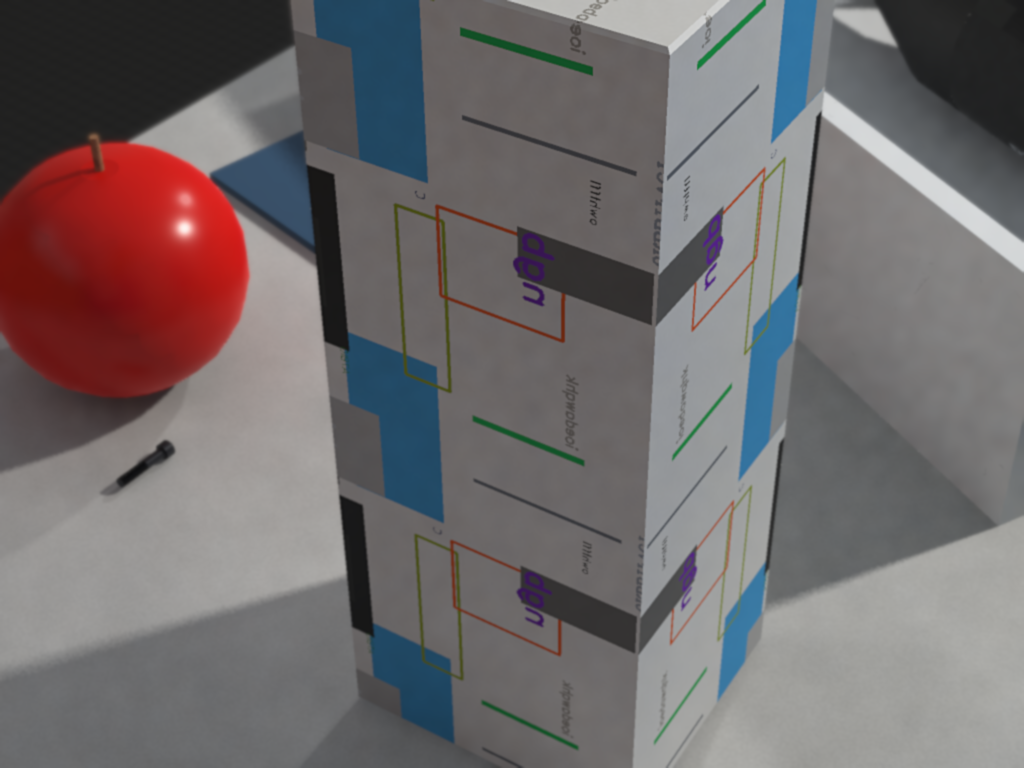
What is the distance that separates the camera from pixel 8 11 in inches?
84.43

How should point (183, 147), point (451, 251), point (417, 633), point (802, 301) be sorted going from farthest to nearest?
point (183, 147) → point (802, 301) → point (417, 633) → point (451, 251)

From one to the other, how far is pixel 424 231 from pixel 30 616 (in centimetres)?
18.1

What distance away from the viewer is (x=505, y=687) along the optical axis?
389 mm

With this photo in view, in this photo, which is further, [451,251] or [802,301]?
[802,301]

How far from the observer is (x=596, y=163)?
0.955 ft

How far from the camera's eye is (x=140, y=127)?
1943 mm

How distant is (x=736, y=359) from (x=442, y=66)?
8.8cm

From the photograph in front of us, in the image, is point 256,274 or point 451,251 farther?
point 256,274

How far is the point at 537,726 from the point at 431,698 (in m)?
0.03

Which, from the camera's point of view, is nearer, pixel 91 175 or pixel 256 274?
pixel 91 175

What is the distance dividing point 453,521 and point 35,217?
16.9cm

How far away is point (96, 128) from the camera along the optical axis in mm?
1942

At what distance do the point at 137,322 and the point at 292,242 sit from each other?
10.4 centimetres

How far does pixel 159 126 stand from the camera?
61.9cm

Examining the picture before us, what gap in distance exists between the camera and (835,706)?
42.1 cm

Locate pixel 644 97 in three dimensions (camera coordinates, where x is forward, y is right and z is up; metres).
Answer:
(0.278, 0.020, 0.044)

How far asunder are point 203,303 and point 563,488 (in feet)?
0.56

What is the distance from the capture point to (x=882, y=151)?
465 millimetres

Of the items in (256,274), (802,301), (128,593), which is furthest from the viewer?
(256,274)

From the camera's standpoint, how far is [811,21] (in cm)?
32.0

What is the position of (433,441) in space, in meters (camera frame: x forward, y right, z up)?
(0.354, -0.015, -0.011)

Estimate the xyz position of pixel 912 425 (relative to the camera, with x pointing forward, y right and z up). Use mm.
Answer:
(487, 108, -11)
